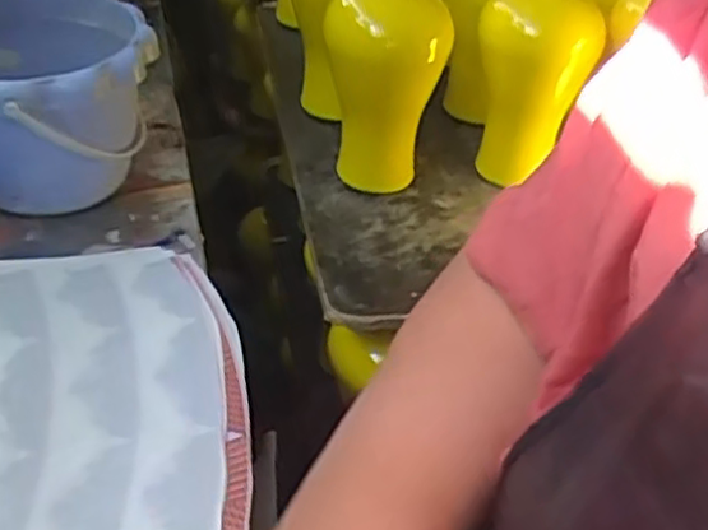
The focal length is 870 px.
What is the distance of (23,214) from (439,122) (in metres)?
0.43

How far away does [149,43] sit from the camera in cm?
57.4

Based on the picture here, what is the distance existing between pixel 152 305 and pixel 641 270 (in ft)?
1.17

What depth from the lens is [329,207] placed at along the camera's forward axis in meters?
0.76

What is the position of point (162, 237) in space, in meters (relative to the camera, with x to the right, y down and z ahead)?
(-0.129, -0.019, 0.590)

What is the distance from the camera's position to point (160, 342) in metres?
0.51

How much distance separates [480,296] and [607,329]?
0.08 m

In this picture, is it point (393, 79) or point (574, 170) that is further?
point (393, 79)

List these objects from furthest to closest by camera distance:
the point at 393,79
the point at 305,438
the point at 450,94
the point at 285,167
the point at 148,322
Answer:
the point at 285,167 → the point at 305,438 → the point at 450,94 → the point at 393,79 → the point at 148,322

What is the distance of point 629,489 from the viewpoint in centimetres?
21.3

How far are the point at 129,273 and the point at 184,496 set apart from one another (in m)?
0.18

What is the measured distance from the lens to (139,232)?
593 millimetres

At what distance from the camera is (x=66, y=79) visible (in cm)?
52.2

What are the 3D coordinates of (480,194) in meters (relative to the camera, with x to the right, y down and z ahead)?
(0.116, -0.065, 0.797)

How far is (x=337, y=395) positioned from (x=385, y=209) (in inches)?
16.22

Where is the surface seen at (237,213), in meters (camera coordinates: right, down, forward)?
(-0.165, -0.074, 1.241)

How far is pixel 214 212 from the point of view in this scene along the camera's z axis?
4.016 feet

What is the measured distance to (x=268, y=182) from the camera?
1261 millimetres

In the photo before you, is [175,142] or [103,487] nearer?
[103,487]

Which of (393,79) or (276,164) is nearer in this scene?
(393,79)

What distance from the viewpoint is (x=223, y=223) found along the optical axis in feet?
4.04

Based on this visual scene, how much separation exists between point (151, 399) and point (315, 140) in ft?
1.38

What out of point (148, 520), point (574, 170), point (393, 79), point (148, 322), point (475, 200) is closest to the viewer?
point (574, 170)
